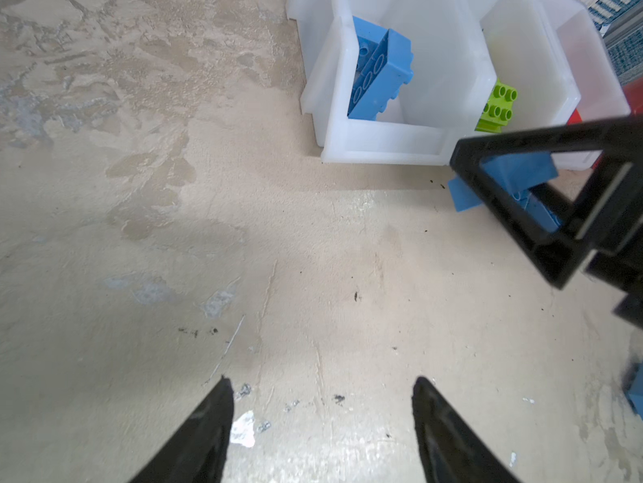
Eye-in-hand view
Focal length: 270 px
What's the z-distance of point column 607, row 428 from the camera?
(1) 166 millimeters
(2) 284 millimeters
2
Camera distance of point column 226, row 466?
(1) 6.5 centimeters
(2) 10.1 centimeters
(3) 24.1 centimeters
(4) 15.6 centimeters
4
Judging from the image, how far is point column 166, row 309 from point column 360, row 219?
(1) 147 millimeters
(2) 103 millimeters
1
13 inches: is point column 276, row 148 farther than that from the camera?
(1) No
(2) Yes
1
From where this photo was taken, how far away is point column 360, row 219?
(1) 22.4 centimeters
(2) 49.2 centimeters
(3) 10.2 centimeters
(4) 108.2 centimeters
1
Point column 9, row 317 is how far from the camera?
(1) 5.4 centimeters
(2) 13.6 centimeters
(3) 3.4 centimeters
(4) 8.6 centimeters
2
